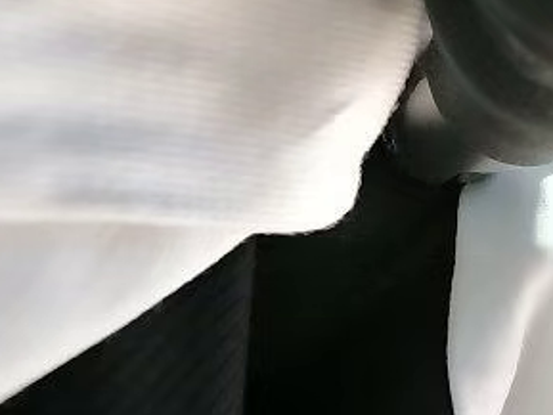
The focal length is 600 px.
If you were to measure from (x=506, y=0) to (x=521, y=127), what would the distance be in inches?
0.69

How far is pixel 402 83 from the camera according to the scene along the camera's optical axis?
0.234ft

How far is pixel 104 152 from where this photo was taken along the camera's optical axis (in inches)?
2.99

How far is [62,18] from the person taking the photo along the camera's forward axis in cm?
7.0

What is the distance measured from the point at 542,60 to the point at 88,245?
0.054 metres

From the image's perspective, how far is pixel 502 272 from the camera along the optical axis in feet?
0.291

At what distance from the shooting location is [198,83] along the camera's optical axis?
0.074m

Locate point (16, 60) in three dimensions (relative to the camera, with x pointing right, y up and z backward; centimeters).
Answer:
(-2.9, 1.7, -7.2)

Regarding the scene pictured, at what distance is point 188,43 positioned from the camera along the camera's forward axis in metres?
0.074

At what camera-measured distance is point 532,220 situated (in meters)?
0.089

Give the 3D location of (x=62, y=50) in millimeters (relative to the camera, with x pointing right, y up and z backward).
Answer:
(-25, 18, -73)

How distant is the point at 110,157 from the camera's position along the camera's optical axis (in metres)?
0.076

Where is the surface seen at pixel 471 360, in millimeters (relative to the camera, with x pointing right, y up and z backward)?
(30, -24, -89)

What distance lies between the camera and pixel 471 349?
0.089m
